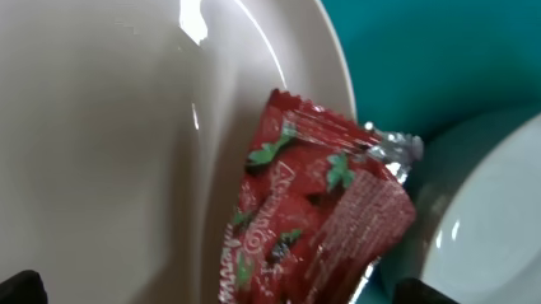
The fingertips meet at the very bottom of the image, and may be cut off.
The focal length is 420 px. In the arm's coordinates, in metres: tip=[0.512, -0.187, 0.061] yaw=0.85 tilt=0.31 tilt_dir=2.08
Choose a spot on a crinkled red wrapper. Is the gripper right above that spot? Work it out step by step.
Crinkled red wrapper: pixel (325, 209)
Where the gripper would land: (199, 213)
Gap right in the image ≈ 0.033 m
Gap up in the image ≈ 0.013 m
Image right, in the arm's axes = (cos(yaw), sin(yaw)) = (cos(0.85), sin(0.85)) = (0.660, 0.751)
Image up, in the arm's axes = (-sin(yaw), cos(yaw)) = (-0.751, 0.660)
Move = gap right · image right + gap up · image up = 0.033 · (0.660, 0.751) + 0.013 · (-0.751, 0.660) = (0.012, 0.033) m
Target = tip + move = (0.512, -0.187) + (0.012, 0.033) = (0.524, -0.154) m
Distance to move = √(0.012² + 0.033²) = 0.035 m
Lined up (within 0.02 m)? 0.035 ≥ 0.02, so no
